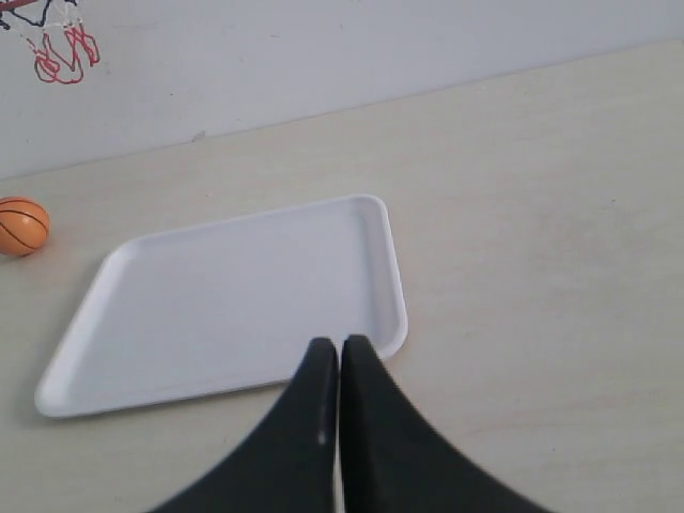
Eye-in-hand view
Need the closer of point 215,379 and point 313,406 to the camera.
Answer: point 313,406
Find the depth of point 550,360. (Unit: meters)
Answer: 0.303
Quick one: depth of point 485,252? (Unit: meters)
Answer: 0.387
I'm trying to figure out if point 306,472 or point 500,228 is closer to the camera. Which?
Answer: point 306,472
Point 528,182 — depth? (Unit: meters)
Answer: 0.446
